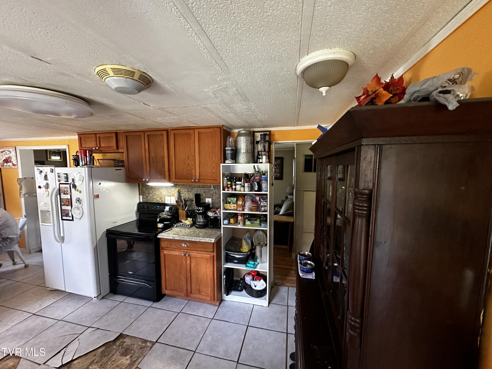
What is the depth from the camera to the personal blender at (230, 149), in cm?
264.6
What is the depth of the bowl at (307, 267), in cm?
162.9
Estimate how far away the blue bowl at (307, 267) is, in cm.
162.9
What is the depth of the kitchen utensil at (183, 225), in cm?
295.2
